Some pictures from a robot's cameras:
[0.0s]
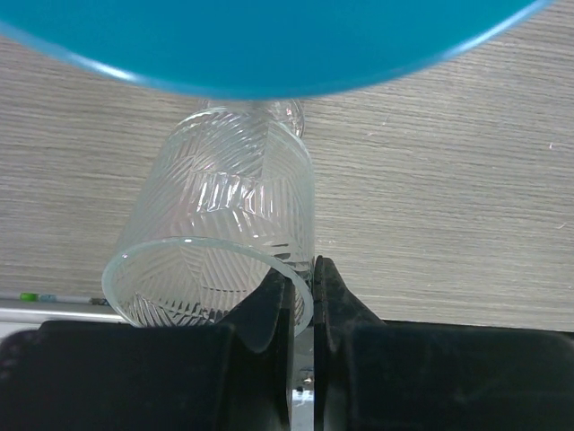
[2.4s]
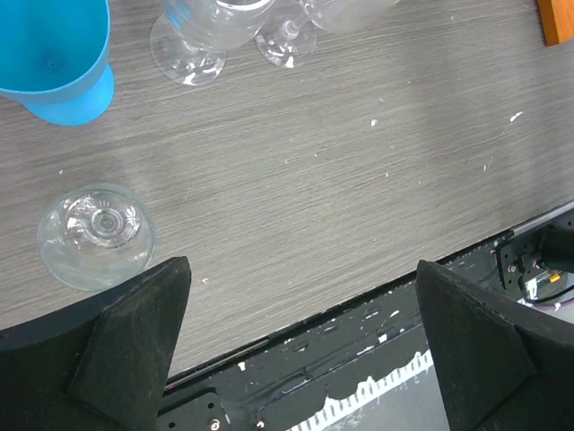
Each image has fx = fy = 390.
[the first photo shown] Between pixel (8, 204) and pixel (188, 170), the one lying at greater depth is pixel (8, 204).
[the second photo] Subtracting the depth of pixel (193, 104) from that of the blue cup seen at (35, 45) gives -100 millimetres.
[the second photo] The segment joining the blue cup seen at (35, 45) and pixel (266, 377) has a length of 362 millimetres.
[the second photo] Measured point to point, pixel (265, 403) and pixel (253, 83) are 341 millimetres apart.
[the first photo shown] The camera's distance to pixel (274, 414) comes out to 74 millimetres.
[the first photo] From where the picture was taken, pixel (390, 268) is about 284 millimetres away.
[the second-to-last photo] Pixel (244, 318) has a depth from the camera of 88 millimetres.
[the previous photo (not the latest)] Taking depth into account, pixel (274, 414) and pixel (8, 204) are 253 millimetres apart.
